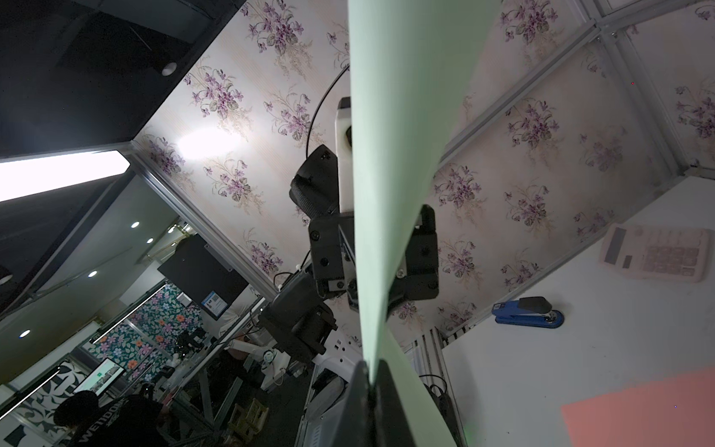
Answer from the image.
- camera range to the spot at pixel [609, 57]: 0.625 meters
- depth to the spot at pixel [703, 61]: 0.500 meters
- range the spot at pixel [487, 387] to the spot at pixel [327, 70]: 0.764 meters
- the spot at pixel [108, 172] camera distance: 0.618 meters
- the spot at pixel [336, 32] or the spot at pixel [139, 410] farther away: the spot at pixel [139, 410]
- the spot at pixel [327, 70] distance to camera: 0.680 meters
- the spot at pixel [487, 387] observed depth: 0.628 meters
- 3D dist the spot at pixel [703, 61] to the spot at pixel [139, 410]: 3.413 meters
